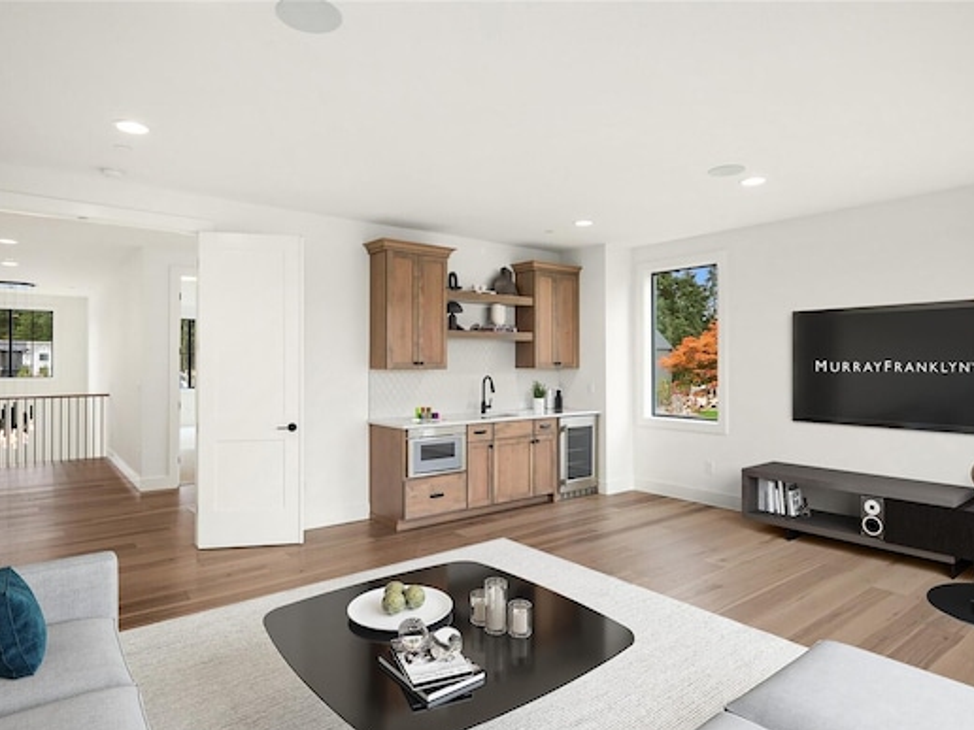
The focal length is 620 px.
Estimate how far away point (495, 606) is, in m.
2.283
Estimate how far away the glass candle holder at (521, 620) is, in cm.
223.4
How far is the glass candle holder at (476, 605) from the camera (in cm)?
233.8
